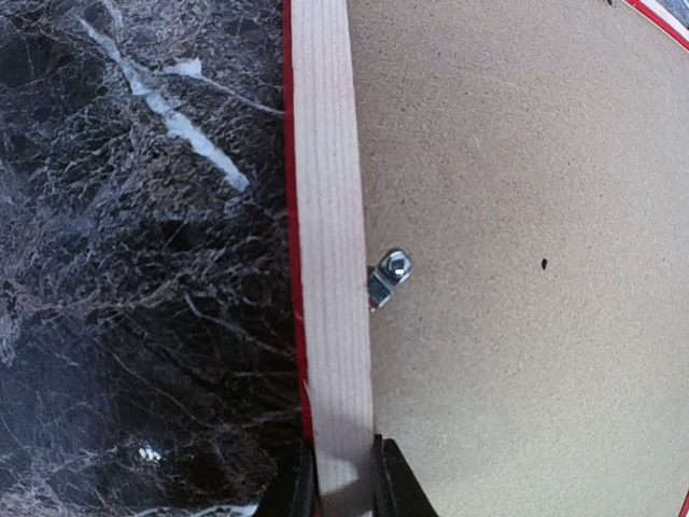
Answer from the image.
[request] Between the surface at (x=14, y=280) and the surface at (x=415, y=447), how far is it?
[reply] ~133 millimetres.
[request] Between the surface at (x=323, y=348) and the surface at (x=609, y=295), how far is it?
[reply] ~116 millimetres.
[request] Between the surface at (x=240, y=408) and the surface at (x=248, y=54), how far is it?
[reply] ~105 millimetres.
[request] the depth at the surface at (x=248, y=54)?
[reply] ~98 millimetres.
